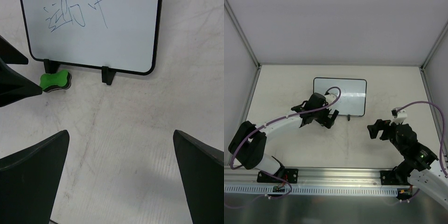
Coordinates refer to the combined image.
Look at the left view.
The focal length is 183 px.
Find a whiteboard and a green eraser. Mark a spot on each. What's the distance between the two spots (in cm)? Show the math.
Whiteboard: at (112, 37), depth ≈ 31.7 cm
Green eraser: at (54, 81), depth ≈ 38.7 cm
Difference across the image ≈ 14.1 cm
Depth difference = 38.7 − 31.7 = 7.0 cm
Total distance = √(difference across the image² + depth difference²) = √(14.1² + 7.0²) = 15.7 cm
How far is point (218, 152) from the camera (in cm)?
9.7
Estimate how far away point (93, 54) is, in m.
0.35
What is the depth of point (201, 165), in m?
0.10
